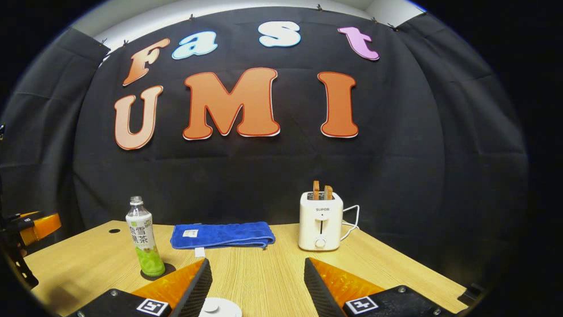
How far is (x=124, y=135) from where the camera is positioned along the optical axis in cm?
60.0

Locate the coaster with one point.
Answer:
(169, 269)

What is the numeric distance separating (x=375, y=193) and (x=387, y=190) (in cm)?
6.6

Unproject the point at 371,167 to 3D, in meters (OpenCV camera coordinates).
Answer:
(0.428, 0.032, 0.800)

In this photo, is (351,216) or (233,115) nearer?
(233,115)

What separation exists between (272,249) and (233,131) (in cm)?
53.2

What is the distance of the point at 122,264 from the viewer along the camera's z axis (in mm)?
273

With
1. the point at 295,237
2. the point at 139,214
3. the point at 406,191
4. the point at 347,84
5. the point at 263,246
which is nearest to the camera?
the point at 139,214

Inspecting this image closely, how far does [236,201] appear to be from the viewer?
28.59 inches

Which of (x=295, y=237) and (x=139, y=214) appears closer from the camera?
(x=139, y=214)

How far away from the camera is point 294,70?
76.5cm

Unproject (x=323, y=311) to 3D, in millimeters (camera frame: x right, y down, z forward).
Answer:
(29, 94, 66)

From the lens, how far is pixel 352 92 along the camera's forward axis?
31.15 inches

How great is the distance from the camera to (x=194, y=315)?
60 mm

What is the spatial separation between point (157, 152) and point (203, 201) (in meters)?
0.318

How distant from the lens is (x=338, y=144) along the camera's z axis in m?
0.783

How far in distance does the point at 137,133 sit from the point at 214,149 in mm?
375

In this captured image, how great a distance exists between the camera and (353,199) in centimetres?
79.7
